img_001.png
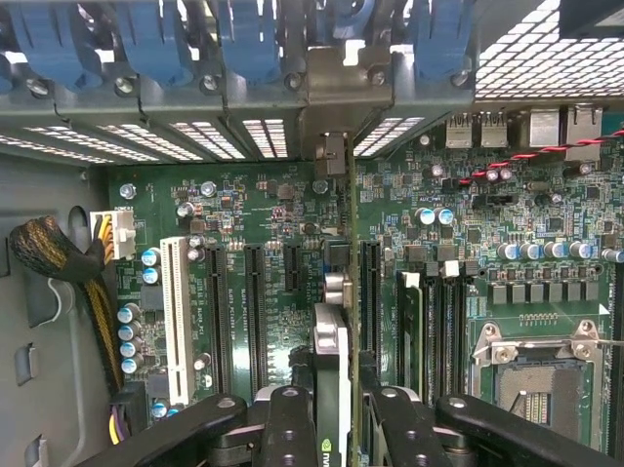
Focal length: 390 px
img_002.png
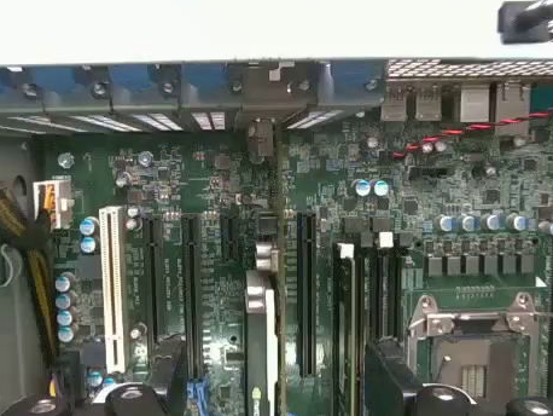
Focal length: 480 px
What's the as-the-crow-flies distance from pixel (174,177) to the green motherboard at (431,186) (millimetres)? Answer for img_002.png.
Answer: around 139 millimetres
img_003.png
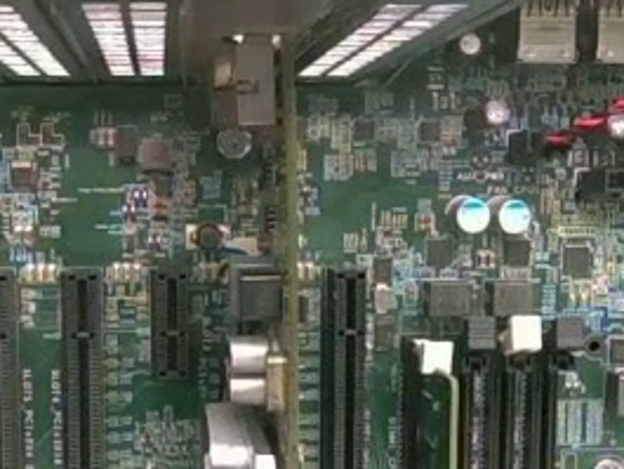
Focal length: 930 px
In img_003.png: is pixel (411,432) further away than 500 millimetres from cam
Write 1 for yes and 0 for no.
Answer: 0
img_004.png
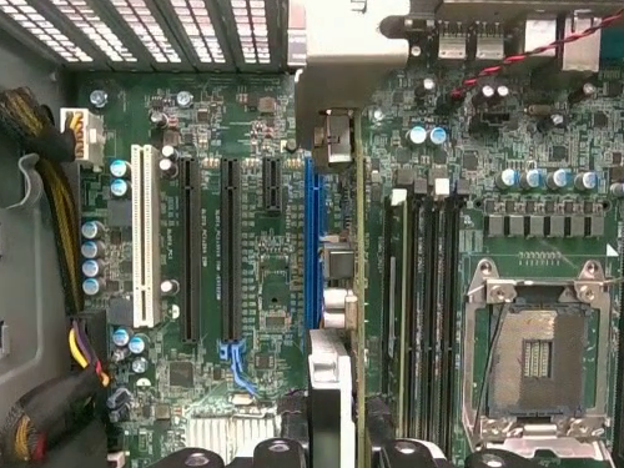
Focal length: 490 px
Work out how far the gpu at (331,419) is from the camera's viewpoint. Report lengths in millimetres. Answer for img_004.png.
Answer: around 128 millimetres
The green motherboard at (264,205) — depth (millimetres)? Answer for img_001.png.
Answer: around 204 millimetres
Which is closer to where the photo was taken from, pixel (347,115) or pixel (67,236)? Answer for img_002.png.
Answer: pixel (347,115)
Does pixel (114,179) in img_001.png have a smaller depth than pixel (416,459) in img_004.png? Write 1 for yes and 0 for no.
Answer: 0
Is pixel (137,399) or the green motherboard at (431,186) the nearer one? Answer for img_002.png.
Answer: pixel (137,399)
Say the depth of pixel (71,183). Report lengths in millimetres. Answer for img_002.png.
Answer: around 244 millimetres
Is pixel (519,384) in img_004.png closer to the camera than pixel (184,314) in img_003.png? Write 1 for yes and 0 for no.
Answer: 0
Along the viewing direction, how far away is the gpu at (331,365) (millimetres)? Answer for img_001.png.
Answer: around 131 millimetres
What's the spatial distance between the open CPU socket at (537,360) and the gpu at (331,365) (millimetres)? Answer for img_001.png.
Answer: around 148 millimetres
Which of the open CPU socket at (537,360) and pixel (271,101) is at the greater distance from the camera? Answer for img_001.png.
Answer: the open CPU socket at (537,360)
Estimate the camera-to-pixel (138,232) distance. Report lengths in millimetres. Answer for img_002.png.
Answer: around 249 millimetres
